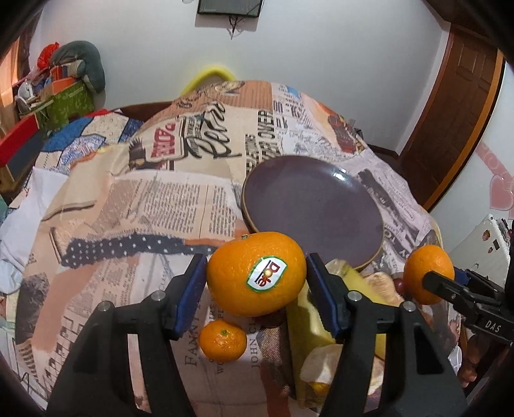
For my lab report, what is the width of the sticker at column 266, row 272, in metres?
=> approx. 0.014 m
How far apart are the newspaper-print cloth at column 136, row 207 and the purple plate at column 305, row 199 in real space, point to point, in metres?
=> approx. 0.213 m
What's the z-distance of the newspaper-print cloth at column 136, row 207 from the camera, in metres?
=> approx. 0.194 m
